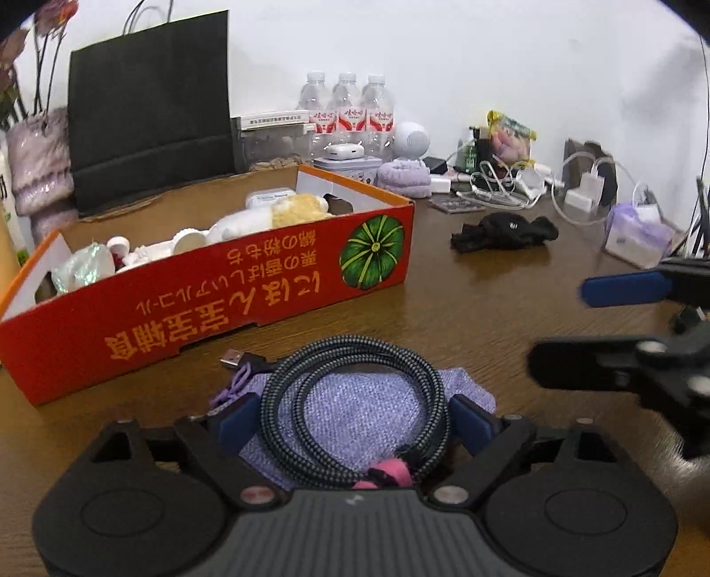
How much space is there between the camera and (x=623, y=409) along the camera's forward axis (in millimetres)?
170

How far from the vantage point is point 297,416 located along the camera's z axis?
146mm

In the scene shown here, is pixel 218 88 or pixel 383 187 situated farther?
pixel 383 187

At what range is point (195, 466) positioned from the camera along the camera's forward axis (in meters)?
0.073

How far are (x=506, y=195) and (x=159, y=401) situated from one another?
2.149 ft

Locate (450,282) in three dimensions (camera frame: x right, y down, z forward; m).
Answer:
(0.087, -0.036, 0.296)

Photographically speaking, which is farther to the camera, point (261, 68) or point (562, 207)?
point (562, 207)

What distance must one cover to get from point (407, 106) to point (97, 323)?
697 mm

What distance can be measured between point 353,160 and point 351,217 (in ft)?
1.113

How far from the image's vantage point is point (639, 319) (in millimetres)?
260

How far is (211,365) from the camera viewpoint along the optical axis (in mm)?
201

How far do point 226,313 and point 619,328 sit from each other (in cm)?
34.5

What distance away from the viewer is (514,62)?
0.613m

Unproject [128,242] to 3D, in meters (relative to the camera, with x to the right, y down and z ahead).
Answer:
(-0.251, -0.087, 0.295)

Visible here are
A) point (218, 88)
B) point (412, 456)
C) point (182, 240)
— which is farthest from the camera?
point (218, 88)

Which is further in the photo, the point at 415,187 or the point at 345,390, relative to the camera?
the point at 415,187

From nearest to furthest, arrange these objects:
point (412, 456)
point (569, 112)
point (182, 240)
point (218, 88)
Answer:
point (412, 456)
point (182, 240)
point (218, 88)
point (569, 112)

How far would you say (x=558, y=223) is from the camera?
49.3 cm

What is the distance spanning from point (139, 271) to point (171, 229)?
230 millimetres

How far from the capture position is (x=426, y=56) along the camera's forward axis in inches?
21.36

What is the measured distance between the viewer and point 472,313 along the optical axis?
0.258m

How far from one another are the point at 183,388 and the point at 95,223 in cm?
27.6

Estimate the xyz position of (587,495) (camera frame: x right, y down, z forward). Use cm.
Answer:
(5.0, 3.7, 5.0)
